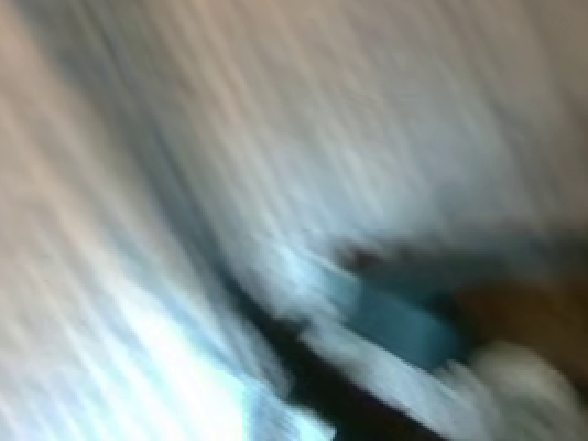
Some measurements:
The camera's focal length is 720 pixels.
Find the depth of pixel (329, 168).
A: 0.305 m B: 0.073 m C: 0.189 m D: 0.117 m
D
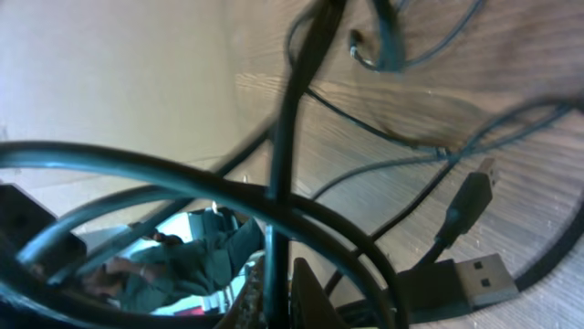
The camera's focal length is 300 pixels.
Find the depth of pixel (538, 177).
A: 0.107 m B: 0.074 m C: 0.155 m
C
